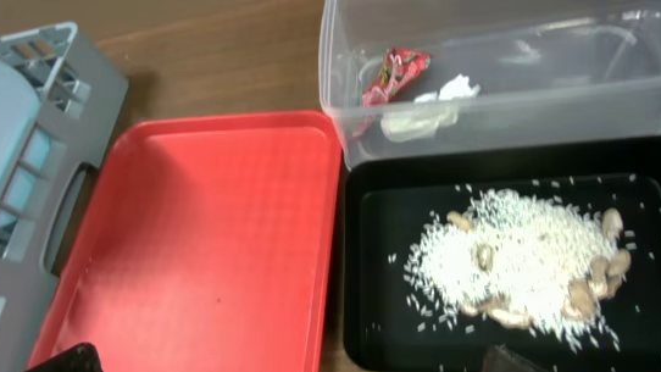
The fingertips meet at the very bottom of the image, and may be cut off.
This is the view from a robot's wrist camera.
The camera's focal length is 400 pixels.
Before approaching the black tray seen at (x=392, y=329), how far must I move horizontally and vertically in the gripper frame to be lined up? 84 mm to the right; 151 mm down
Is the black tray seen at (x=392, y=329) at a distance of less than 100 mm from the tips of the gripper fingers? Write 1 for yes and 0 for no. 0
